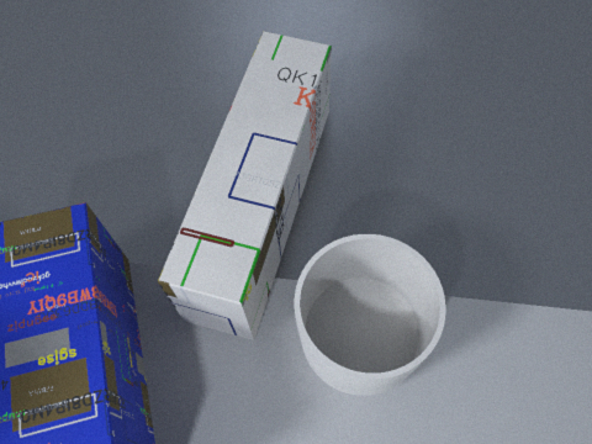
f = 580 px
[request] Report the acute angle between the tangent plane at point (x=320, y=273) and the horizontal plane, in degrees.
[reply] 88 degrees
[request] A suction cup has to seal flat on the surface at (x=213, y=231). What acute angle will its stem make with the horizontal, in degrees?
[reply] 90 degrees
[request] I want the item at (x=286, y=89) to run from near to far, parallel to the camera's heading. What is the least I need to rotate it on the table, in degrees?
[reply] 19 degrees
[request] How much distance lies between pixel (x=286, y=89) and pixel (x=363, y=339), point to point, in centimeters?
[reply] 13.7 cm
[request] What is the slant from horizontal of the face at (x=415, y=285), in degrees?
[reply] 88 degrees
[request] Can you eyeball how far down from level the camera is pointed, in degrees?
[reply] 64 degrees
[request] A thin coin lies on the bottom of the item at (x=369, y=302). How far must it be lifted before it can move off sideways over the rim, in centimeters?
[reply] 4.7 cm
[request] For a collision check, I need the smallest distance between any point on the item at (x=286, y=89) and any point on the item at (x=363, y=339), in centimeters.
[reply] 2.0 cm
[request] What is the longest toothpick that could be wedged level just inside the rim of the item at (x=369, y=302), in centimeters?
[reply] 6.3 cm
